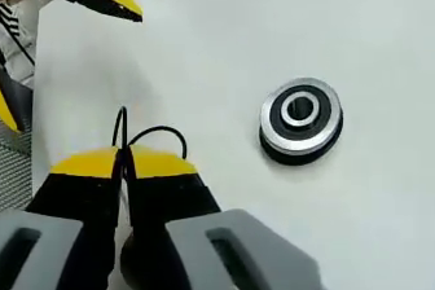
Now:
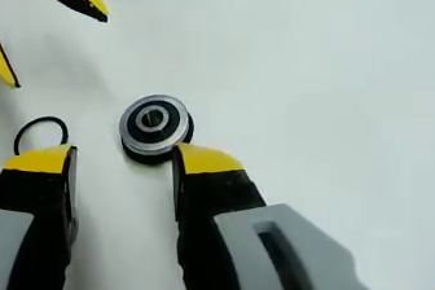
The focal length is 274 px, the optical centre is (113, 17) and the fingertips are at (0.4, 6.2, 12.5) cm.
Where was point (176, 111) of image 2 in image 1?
[327, 99]
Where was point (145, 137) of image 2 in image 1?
[290, 133]
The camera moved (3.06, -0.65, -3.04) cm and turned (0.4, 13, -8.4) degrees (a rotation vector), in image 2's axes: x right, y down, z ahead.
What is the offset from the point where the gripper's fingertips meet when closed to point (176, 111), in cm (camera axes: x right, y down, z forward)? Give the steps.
In image 1: (327, 99)
Lens distortion: too large to triangulate
Depth ≈ 15.1 cm
Right of the camera ≈ 3.7 cm
Down from the camera ≈ 5.6 cm
Offset = (right, down, depth) - fingertips = (3.7, 5.6, 15.1) - (0.4, 6.2, 12.5) = (3.3, -0.6, 2.6) cm
Between the fingers? no
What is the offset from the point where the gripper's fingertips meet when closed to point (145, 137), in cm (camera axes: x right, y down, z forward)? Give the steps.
In image 1: (290, 133)
Lens distortion: too large to triangulate
Depth ≈ 14.2 cm
Right of the camera ≈ 1.8 cm
Down from the camera ≈ 6.8 cm
Offset = (right, down, depth) - fingertips = (1.8, 6.8, 14.2) - (0.4, 6.2, 12.5) = (1.4, 0.6, 1.7) cm
Between the fingers? no
